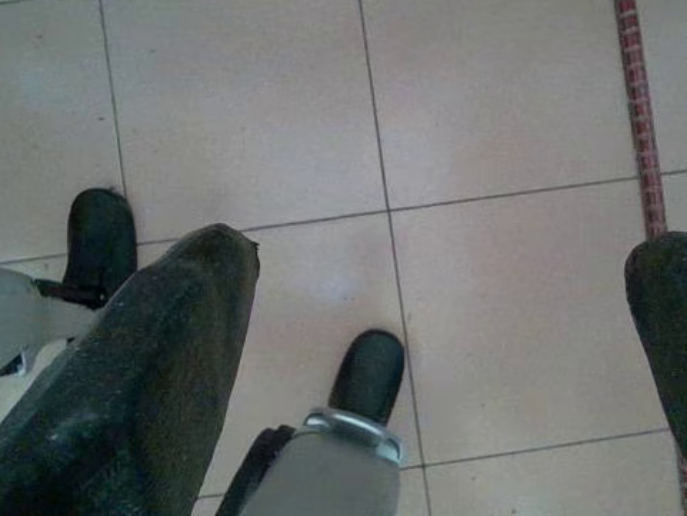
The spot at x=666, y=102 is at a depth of 628 millimeters.
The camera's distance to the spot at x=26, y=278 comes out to 457 millimeters.
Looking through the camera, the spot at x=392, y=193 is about 657 millimeters away.
